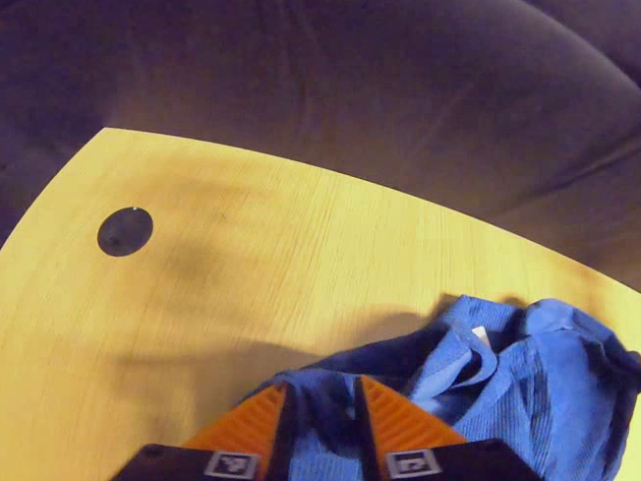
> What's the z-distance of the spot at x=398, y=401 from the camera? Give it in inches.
around 4.3 inches
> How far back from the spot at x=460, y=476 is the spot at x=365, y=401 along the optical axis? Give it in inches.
around 2.3 inches
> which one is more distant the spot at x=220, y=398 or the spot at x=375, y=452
the spot at x=220, y=398
